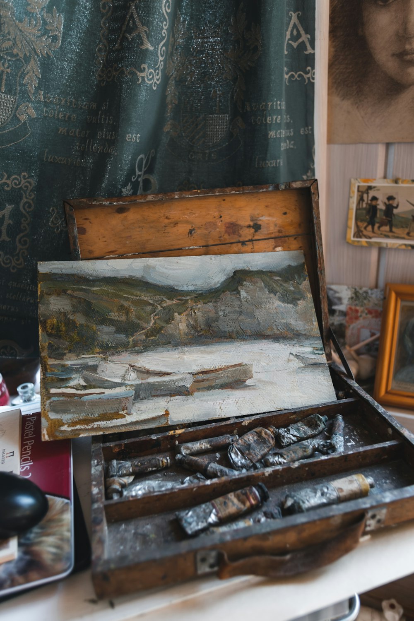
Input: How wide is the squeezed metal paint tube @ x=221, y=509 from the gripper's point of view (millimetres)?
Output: Somewhere near 26 mm.
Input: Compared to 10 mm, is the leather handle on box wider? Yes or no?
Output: yes
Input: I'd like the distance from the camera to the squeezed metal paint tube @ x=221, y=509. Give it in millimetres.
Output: Looks like 590 mm.
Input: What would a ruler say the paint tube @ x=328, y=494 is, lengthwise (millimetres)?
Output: That's around 103 mm.
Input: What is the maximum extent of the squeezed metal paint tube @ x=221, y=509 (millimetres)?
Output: It measures roughly 100 mm.
